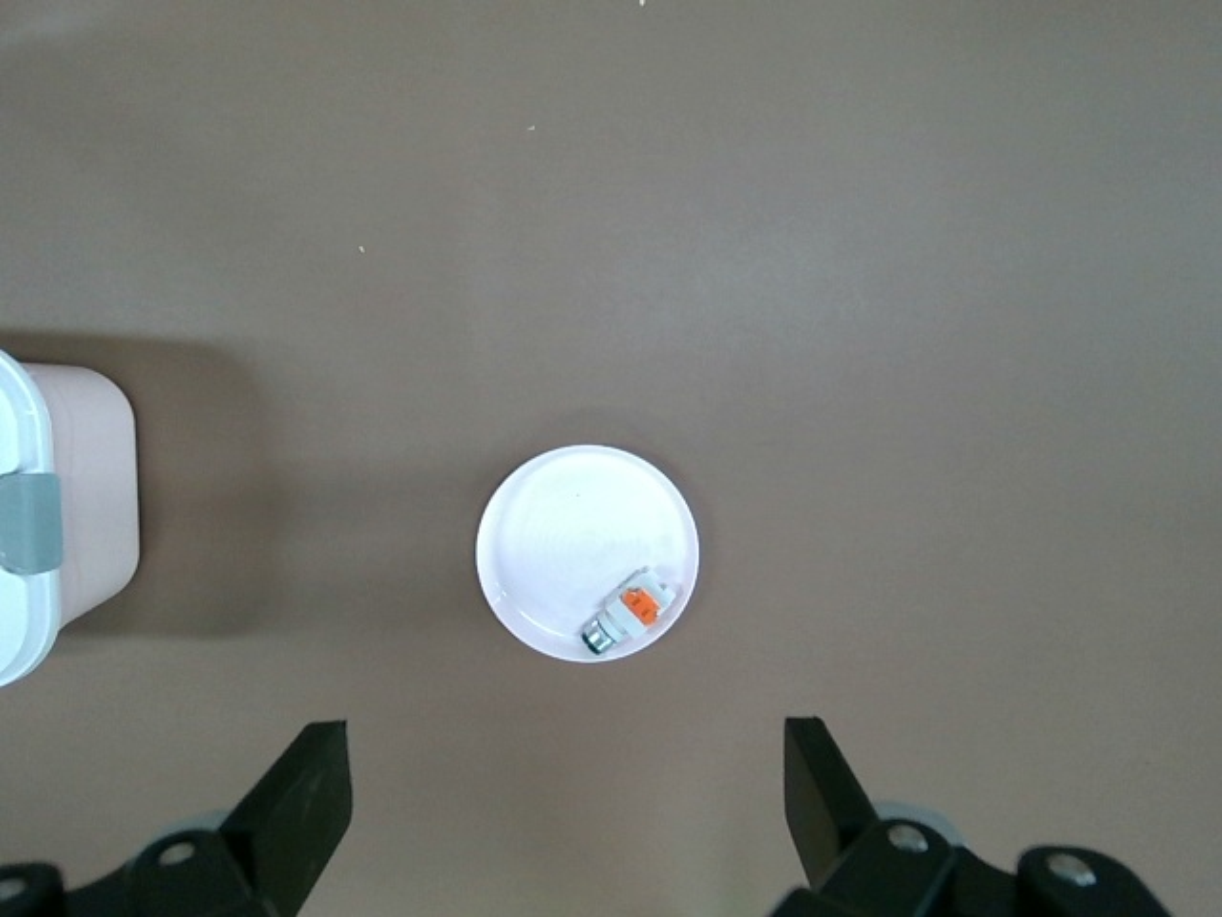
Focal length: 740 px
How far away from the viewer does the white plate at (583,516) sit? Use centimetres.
62.1 centimetres.
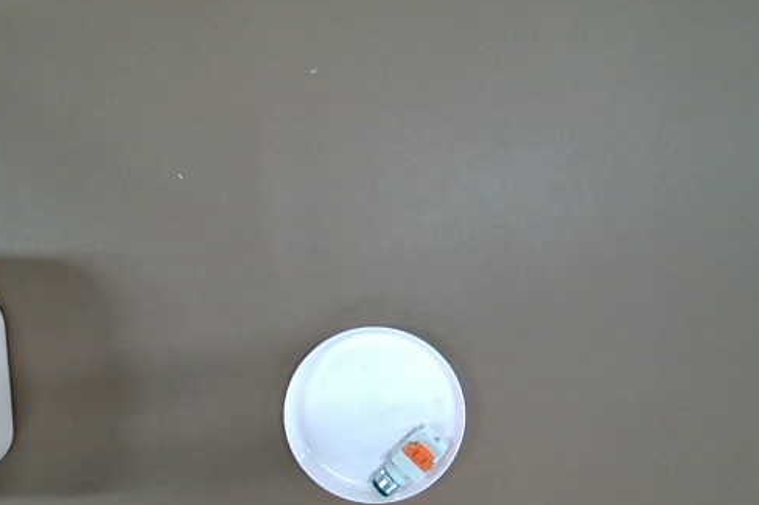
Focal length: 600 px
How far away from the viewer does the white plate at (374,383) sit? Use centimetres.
62.1 centimetres.
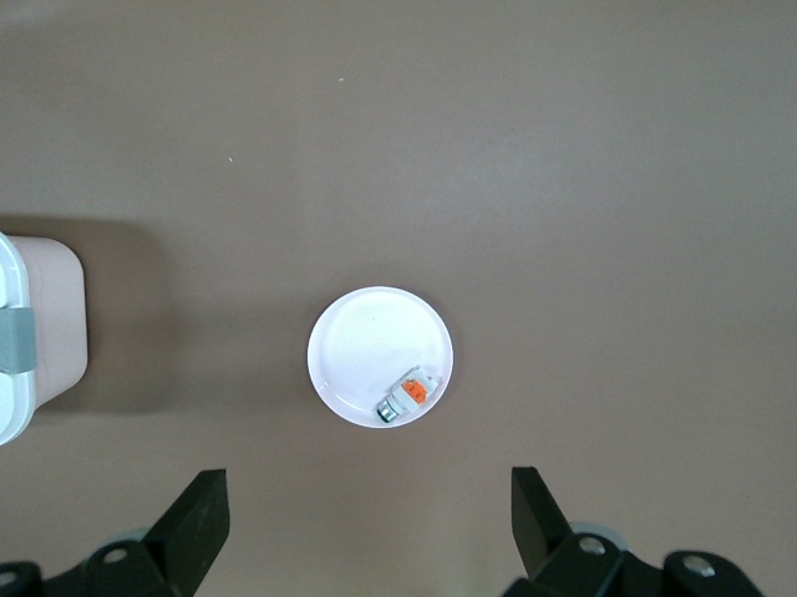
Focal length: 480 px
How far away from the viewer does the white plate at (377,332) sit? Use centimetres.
62.1 centimetres.
